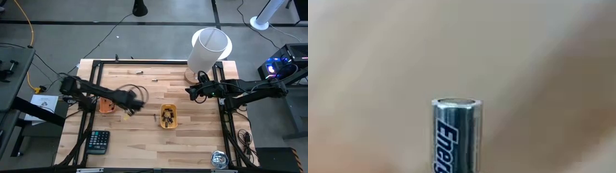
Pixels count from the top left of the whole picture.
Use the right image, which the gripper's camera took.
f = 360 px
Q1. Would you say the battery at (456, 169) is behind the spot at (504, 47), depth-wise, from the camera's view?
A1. No

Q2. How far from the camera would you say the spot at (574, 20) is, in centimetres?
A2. 15.0

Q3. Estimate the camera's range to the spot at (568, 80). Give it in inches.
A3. 6.0

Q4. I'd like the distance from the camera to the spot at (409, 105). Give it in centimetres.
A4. 16.9

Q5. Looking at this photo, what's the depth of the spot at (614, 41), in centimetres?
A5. 14.7

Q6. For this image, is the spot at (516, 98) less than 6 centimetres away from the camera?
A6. No

